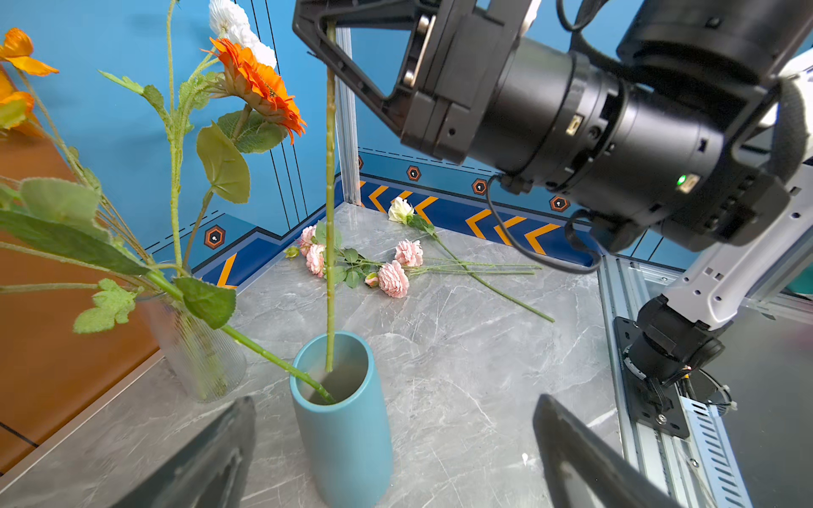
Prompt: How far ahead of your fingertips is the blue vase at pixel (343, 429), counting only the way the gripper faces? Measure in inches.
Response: The blue vase at pixel (343, 429) is 3.4 in ahead.

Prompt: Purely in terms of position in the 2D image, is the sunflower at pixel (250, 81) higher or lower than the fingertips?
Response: The sunflower at pixel (250, 81) is higher in the 2D image.

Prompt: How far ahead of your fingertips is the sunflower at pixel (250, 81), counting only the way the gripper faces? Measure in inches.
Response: The sunflower at pixel (250, 81) is 9.9 in ahead.

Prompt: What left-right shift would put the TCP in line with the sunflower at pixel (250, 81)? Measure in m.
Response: That's 0.136 m to the left.

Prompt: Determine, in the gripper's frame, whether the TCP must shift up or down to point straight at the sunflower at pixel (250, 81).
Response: In the gripper's own frame, pointing straight at the sunflower at pixel (250, 81) requires the gripper to move up.

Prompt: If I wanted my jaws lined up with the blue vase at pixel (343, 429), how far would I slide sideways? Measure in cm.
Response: I'd say 4.2 cm to the left.

